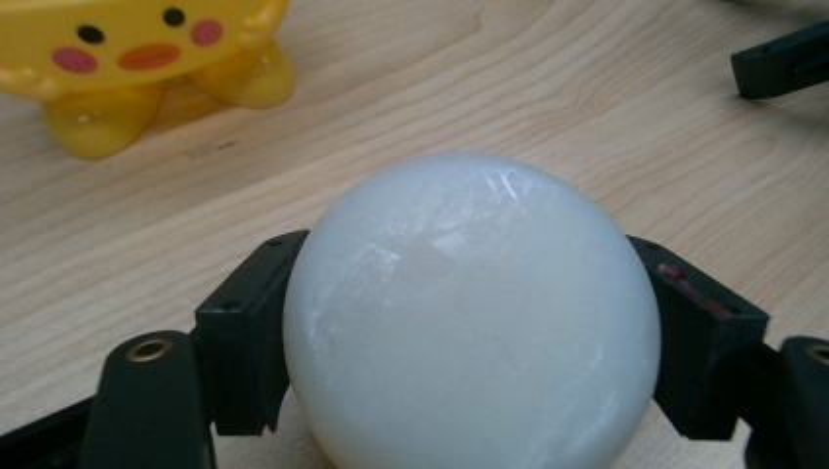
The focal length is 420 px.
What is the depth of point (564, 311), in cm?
6.7
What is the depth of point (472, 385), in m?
0.062
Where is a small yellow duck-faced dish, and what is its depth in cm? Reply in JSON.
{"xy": [92, 53], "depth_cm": 11.5}
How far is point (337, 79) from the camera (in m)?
0.180
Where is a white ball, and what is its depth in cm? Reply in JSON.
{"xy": [474, 319], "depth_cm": 6.6}
